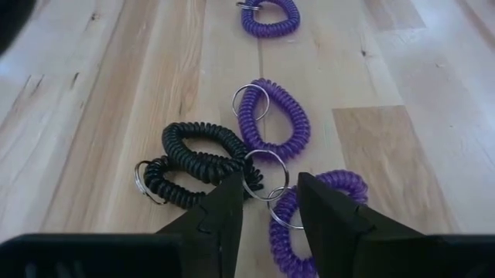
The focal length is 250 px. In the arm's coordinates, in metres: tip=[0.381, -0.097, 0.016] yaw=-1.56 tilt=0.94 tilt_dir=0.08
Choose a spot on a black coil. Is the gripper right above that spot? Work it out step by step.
Black coil: at (210, 167)
Where the gripper would land: (273, 201)
Offset right in the picture: about -0.029 m
Offset up in the picture: about 0.011 m
Picture right, in the arm's axes = (cos(yaw), sin(yaw)) = (cos(-1.56), sin(-1.56)) = (0.011, -1.000)
Picture up, in the arm's axes = (-sin(yaw), cos(yaw)) = (1.000, 0.011)
Move = offset right * picture right + offset up * picture up = -0.029 * (0.011, -1.000) + 0.011 * (1.000, 0.011) = (0.011, 0.029) m
Target = tip + move = (0.381, -0.097) + (0.011, 0.029) = (0.392, -0.068) m
Length of the move = sqrt(0.011^2 + 0.029^2) = 0.031 m
Lined up (within 0.02 m)? 0.031 >= 0.02, so no
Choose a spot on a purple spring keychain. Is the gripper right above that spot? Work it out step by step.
Purple spring keychain: at (272, 30)
Where the gripper would land: (273, 201)
Offset right in the picture: about 0.006 m
Offset up in the picture: about 0.131 m
Picture right, in the arm's axes = (cos(yaw), sin(yaw)) = (cos(-1.56), sin(-1.56)) = (0.011, -1.000)
Picture up, in the arm's axes = (-sin(yaw), cos(yaw)) = (1.000, 0.011)
Move = offset right * picture right + offset up * picture up = 0.006 * (0.011, -1.000) + 0.131 * (1.000, 0.011) = (0.131, -0.005) m
Target = tip + move = (0.381, -0.097) + (0.131, -0.005) = (0.512, -0.102) m
Length of the move = sqrt(0.131^2 + (-0.005)^2) = 0.131 m
Lined up (within 0.02 m)? 0.131 >= 0.02, so no
